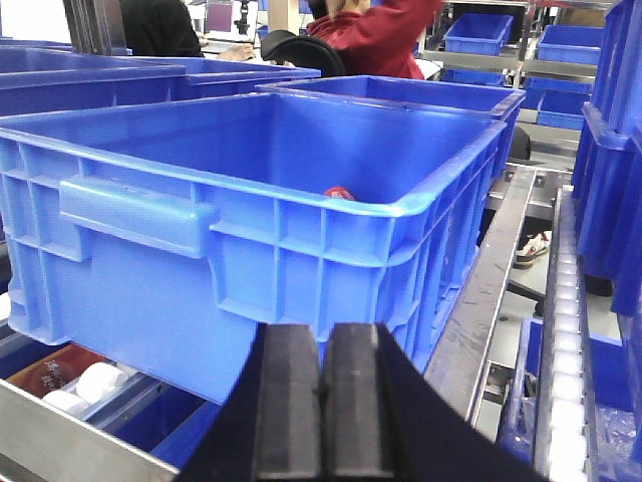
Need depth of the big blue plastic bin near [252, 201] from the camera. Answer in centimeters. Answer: 25.4
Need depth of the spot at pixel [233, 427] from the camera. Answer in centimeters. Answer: 7.9
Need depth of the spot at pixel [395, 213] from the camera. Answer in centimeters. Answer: 23.1
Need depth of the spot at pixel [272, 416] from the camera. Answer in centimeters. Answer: 8.3
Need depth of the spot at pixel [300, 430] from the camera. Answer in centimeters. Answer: 8.0
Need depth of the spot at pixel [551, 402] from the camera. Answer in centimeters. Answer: 39.7
